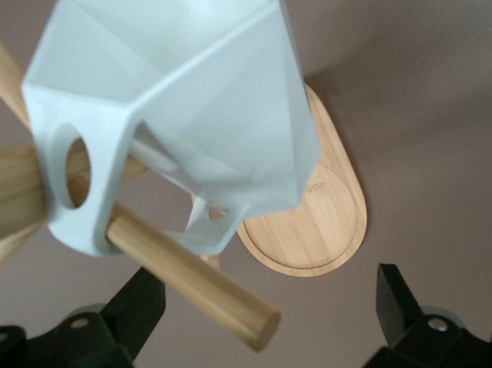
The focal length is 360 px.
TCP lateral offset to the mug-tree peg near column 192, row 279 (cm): 1.3 to the left
